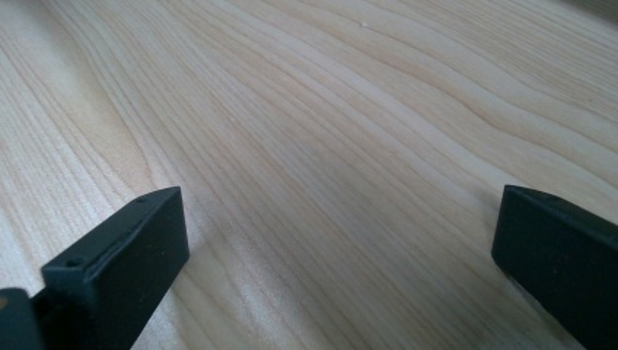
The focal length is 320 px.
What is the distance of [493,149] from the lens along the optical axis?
0.413ft

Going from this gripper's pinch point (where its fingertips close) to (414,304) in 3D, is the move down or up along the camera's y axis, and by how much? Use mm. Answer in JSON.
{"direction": "down", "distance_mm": 34}

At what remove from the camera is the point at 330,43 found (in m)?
0.15

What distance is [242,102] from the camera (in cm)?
13.7

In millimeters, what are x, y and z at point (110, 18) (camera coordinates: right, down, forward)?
(-103, -81, 162)

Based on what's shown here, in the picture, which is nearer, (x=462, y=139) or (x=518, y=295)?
(x=518, y=295)

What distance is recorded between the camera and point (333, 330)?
9.6cm

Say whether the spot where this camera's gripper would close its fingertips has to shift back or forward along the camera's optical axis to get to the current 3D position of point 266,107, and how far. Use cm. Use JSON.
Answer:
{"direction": "forward", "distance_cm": 2.3}

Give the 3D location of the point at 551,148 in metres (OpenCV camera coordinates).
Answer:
(0.098, -0.011, 0.127)

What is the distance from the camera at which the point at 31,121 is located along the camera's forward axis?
0.13m

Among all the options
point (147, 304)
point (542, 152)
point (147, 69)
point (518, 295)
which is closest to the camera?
point (147, 304)

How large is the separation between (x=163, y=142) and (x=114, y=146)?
0.064ft

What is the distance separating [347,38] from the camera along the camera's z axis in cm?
15.6

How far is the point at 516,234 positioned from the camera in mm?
81

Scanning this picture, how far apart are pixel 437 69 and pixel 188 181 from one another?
120 millimetres

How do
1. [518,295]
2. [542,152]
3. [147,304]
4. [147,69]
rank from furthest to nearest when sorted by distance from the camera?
[147,69] > [542,152] > [518,295] > [147,304]

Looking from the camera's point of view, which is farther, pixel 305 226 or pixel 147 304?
pixel 305 226

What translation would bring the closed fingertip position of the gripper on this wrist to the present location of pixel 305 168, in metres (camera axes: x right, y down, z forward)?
(-0.010, -0.009, 0.009)

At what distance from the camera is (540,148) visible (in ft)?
0.41

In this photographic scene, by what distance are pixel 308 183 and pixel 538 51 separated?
13.2 centimetres

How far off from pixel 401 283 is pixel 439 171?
0.05m

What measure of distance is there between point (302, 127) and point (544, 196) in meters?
0.08

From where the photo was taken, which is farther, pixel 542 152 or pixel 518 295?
pixel 542 152

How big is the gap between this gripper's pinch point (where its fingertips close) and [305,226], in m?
0.01

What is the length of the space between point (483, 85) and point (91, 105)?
0.17 m

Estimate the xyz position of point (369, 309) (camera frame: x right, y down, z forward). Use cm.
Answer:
(1.9, 4.2, 9.9)

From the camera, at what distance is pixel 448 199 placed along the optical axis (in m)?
0.12
